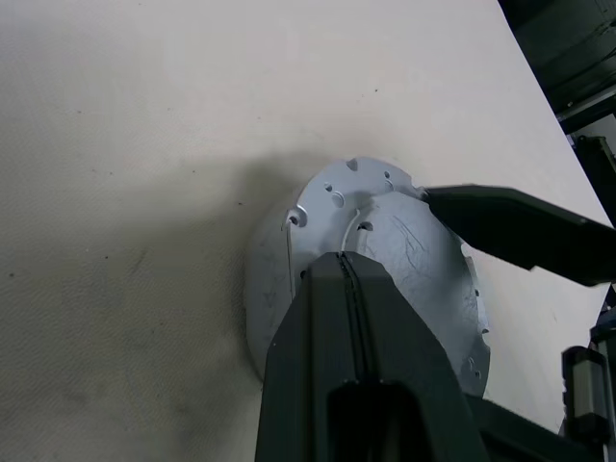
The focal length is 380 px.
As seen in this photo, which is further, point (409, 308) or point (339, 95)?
point (339, 95)

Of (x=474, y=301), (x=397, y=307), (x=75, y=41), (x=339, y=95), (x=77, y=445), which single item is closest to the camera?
(x=397, y=307)

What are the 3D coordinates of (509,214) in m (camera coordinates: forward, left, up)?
(0.135, -0.073, 0.007)

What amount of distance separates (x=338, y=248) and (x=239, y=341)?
0.148 ft

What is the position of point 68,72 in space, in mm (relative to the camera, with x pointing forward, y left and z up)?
(111, 71, 48)

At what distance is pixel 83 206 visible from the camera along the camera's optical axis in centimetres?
10.5

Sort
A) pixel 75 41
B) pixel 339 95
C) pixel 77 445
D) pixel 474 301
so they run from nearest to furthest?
pixel 77 445 → pixel 75 41 → pixel 474 301 → pixel 339 95

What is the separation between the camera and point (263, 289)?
0.108 metres

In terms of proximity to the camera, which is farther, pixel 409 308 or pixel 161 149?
pixel 161 149

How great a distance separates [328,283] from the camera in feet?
0.252

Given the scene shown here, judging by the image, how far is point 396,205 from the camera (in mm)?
130

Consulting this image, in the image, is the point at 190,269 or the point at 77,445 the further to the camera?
the point at 190,269

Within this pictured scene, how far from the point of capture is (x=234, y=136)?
0.145m

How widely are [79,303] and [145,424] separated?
37mm

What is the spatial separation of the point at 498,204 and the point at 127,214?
0.124m

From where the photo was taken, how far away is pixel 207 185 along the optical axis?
13.1 cm

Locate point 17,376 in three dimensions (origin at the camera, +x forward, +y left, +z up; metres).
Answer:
(0.088, 0.068, -0.034)

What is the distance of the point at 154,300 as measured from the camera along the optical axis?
11.0 centimetres

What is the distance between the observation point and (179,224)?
0.121 metres

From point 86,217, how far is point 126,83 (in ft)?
0.156

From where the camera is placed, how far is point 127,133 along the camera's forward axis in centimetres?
11.7

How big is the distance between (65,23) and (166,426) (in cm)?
12.4

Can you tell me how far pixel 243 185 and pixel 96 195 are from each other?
0.050 meters
